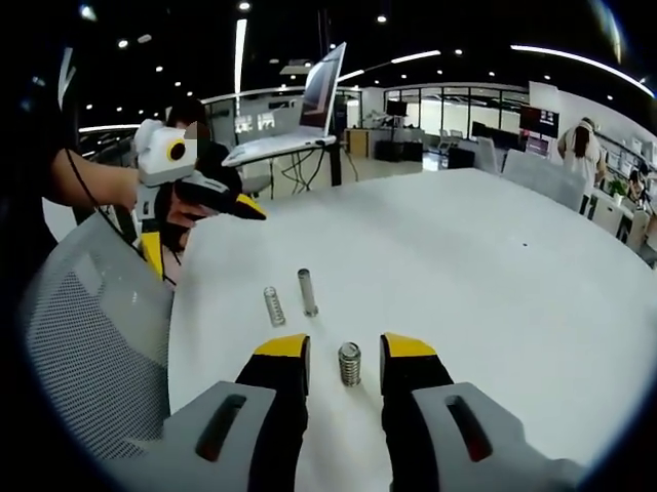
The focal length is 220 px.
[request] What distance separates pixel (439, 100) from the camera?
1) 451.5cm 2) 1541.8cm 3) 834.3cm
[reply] 1) 451.5cm
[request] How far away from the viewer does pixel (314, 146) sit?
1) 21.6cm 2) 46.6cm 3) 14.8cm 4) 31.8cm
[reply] 2) 46.6cm
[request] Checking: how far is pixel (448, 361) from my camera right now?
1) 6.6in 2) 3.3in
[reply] 1) 6.6in
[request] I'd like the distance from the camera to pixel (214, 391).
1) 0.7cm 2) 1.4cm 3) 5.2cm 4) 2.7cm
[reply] 3) 5.2cm
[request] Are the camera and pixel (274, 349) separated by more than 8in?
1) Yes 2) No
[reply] 2) No
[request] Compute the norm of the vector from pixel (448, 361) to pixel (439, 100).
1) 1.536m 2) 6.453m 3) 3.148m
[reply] 2) 6.453m
